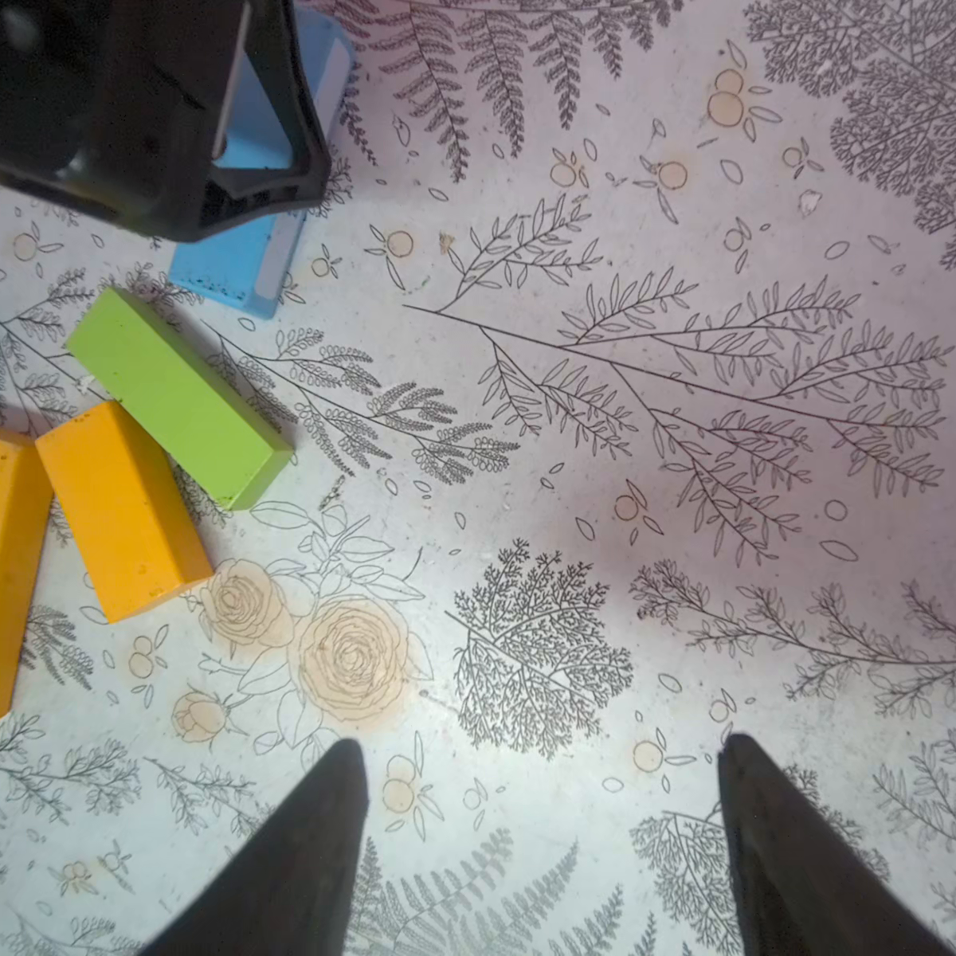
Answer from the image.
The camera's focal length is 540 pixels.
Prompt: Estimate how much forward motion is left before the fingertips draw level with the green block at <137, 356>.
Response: 10.3 centimeters

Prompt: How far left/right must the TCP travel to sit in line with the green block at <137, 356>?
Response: 12.9 centimeters left

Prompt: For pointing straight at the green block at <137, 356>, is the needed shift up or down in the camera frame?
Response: up

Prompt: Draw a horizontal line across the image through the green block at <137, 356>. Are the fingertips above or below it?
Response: below

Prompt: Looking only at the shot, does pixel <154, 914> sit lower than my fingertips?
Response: yes

